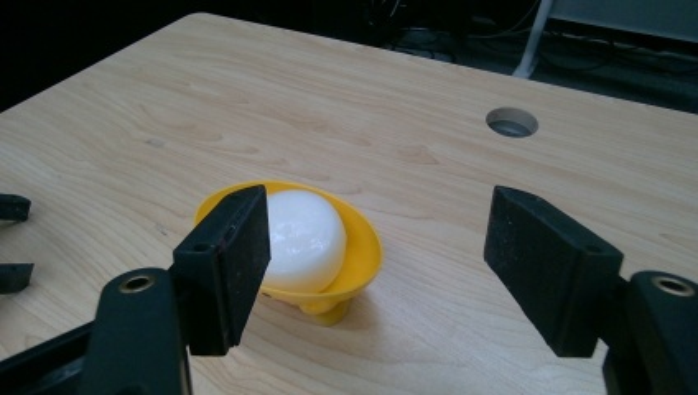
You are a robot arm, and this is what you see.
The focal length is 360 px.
Looking at this photo, what's the depth of the ball at pixel column 305, row 239?
Options: 0.7 feet | 0.4 feet | 0.3 feet
Answer: 0.7 feet
Which one is closer to the lens, the bowl at pixel column 362, row 247 or the point at column 521, row 45, in this image?
Options: the point at column 521, row 45 | the bowl at pixel column 362, row 247
Answer: the bowl at pixel column 362, row 247
From where this photo was taken, how far away is the point at column 254, row 104?
Options: 1.0 feet | 1.9 feet | 0.7 feet | 1.4 feet
Answer: 1.4 feet
How far is the point at column 667, row 51 located from the bowl at pixel column 362, row 247?
Options: 15.0 feet | 7.2 feet | 3.4 feet
Answer: 7.2 feet
Find the distance between the point at column 672, row 88 and the camera.
Options: 11.1 feet | 5.0 feet | 3.3 feet | 7.4 feet
Answer: 5.0 feet
Need the closer of the point at column 124, row 270 and the point at column 562, row 35 to the camera.
Options: the point at column 124, row 270 | the point at column 562, row 35
Answer: the point at column 124, row 270
How far does the camera sit from the point at column 448, row 41?
Options: 6.0 feet | 4.2 feet | 8.5 feet
Answer: 6.0 feet
